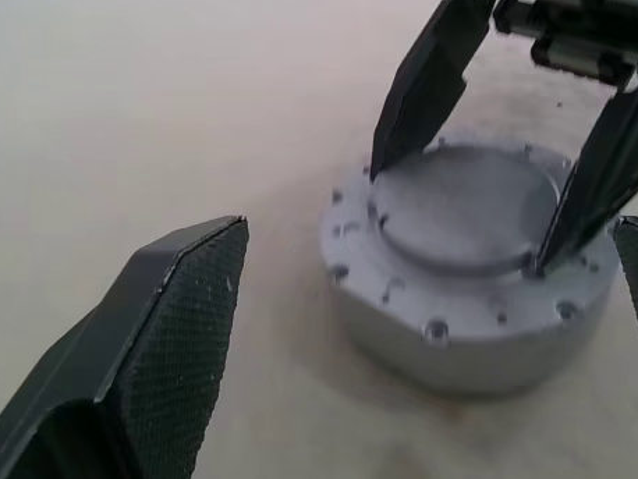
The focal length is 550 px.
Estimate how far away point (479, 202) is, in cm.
17.0
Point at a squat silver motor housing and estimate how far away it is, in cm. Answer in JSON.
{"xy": [429, 247], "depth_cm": 15.6}
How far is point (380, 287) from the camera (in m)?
0.153
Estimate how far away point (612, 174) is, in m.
0.142
